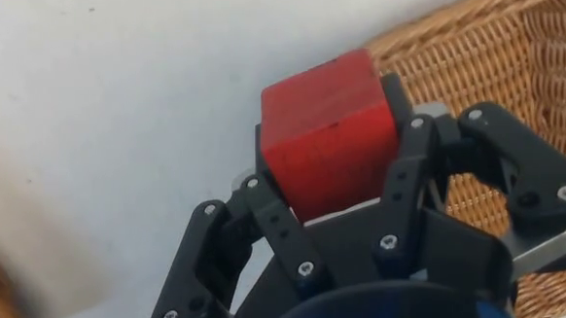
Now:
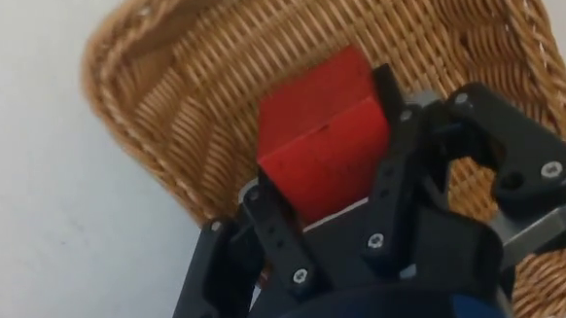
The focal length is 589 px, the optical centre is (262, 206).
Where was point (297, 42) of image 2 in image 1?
[430, 90]
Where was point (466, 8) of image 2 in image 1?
[559, 93]
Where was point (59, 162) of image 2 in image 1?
[216, 143]
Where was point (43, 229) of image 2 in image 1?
[182, 191]
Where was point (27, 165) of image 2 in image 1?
[190, 141]
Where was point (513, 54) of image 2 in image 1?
out of view
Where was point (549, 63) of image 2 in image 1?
out of view
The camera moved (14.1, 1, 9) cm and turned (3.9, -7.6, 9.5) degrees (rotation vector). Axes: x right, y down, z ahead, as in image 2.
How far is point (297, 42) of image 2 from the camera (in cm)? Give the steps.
Same point in image 1: (430, 90)
Lens distortion: small
Corrected for the turn = (430, 90) rotated by (-3.9, 7.6, -9.5) degrees = (496, 93)
Shift in x = 496 - 297 = 199 px
Pixels from centre = 496 - 262 = 234 px
Depth = (focal length * move right - pixels from centre * move ahead) / shift = (589 * 14.1 - 234 * 9) / 199 = (8304.9 - 2106) / 199 = 6198.9 / 199 = 31.2 cm
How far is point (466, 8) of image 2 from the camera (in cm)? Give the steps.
Same point in image 1: (559, 93)
Lens distortion: small
Corrected for the turn = (559, 93) rotated by (-3.9, 7.6, -9.5) degrees = (637, 70)
Shift in x = 637 - 466 = 171 px
Pixels from centre = 637 - 262 = 375 px
Depth = (focal length * move right - pixels from centre * move ahead) / shift = (589 * 14.1 - 375 * 9) / 171 = (8304.9 - 3375) / 171 = 4929.9 / 171 = 28.8 cm
